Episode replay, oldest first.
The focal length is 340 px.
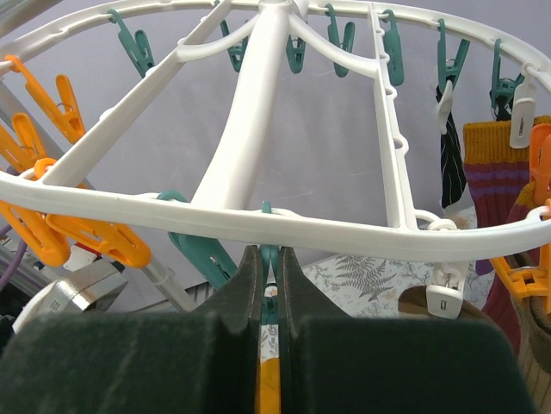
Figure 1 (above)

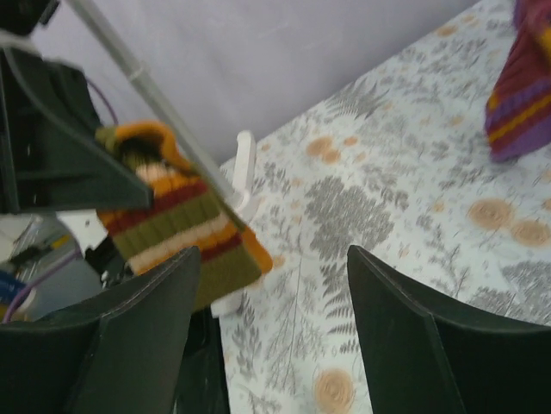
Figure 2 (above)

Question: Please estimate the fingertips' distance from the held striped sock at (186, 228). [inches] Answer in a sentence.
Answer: The gap between the jaw tips and the held striped sock at (186, 228) is about 3.4 inches.

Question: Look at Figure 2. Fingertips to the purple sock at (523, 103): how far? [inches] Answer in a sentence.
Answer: Distance from the claw tips to the purple sock at (523, 103) is estimated at 12.1 inches.

